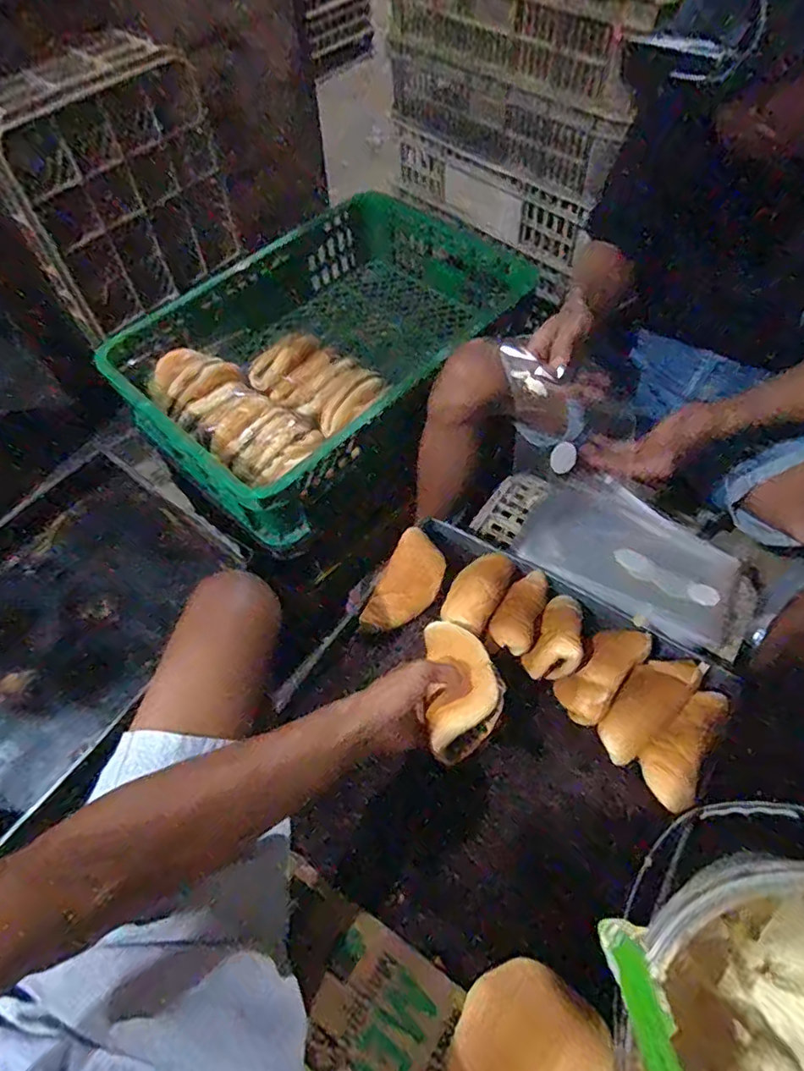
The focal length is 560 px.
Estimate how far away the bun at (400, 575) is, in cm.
75.2
